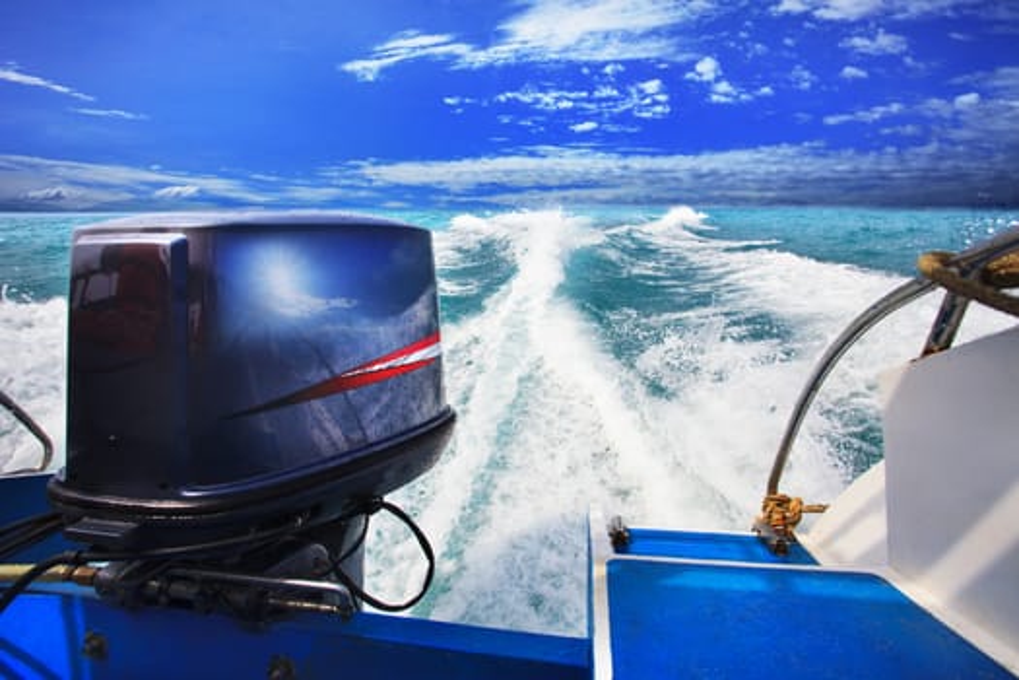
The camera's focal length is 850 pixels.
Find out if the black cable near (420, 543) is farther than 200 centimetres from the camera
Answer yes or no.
No
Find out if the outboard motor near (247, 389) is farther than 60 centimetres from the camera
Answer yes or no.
Yes
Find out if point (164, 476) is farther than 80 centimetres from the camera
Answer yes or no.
Yes
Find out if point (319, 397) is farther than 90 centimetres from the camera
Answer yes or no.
Yes
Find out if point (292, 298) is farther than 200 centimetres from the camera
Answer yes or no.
No
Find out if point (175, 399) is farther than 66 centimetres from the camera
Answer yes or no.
Yes
